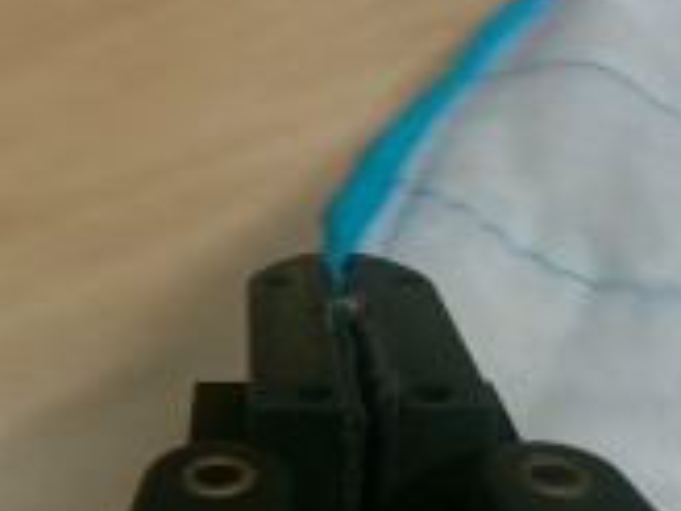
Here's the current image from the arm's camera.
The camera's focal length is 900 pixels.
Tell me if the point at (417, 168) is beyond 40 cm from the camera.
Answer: Nope
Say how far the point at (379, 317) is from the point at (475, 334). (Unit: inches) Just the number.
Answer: 3.0
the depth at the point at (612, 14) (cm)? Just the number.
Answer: 22.2
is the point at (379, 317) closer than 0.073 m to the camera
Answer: Nope
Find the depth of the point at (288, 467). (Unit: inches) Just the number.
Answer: 3.1
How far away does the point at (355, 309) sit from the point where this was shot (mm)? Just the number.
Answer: 101
